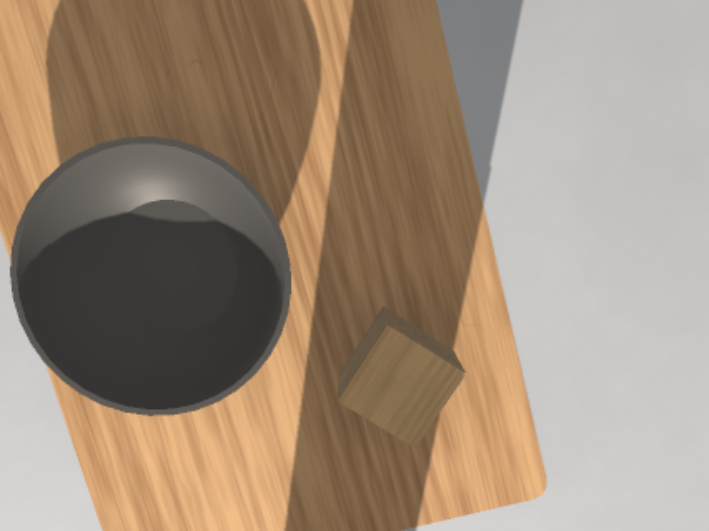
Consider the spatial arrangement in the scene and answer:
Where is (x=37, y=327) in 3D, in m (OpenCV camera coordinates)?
(-0.144, 0.028, 0.340)

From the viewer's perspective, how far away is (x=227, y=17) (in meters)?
0.36

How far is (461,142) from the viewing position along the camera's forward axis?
0.37 m

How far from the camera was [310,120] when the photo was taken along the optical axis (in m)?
0.36

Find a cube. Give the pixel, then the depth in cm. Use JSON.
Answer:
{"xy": [400, 377], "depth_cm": 34.1}

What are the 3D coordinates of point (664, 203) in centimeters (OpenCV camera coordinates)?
(14.9, -2.9, 37.3)

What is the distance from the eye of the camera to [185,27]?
359mm

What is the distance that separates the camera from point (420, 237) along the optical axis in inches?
14.72

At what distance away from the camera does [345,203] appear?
37.1 centimetres

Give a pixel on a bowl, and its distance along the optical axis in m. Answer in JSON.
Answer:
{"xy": [150, 275], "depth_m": 0.371}

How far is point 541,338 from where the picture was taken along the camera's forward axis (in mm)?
382

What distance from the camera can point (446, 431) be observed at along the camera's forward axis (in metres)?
0.39
